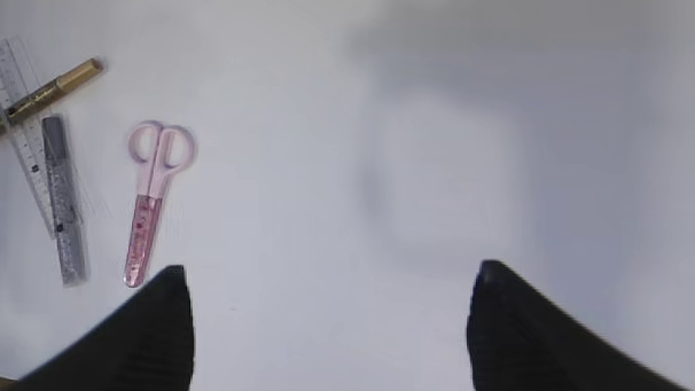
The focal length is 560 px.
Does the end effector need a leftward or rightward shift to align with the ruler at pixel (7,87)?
I'd say left.
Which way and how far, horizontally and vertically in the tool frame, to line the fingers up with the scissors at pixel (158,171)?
Shift 12.0 cm to the left and 10.8 cm down.
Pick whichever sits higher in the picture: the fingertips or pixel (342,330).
In the picture, the fingertips appear higher than pixel (342,330).
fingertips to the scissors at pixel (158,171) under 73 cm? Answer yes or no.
yes
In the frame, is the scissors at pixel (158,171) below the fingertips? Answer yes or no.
No.
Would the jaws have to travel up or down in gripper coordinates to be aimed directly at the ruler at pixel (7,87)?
For pointing at the ruler at pixel (7,87), the required vertical shift in the gripper frame is down.
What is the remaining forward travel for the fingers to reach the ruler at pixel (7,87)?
It's 34.6 cm.
